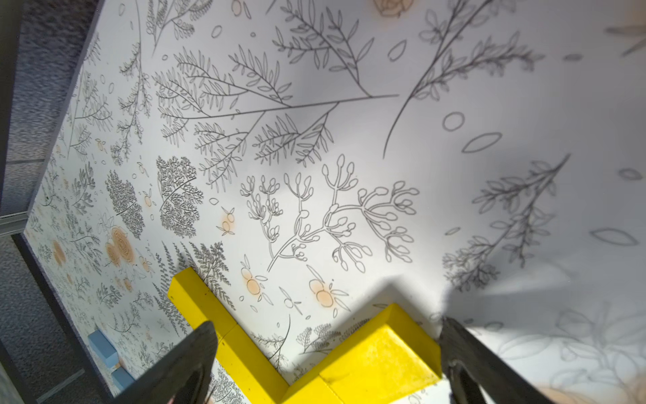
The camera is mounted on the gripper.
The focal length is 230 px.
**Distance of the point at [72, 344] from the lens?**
roughly 0.529 metres

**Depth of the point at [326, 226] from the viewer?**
roughly 0.120 metres

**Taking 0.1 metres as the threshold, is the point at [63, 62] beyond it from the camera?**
yes

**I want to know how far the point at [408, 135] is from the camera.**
roughly 0.090 metres

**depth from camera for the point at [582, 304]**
roughly 0.079 metres

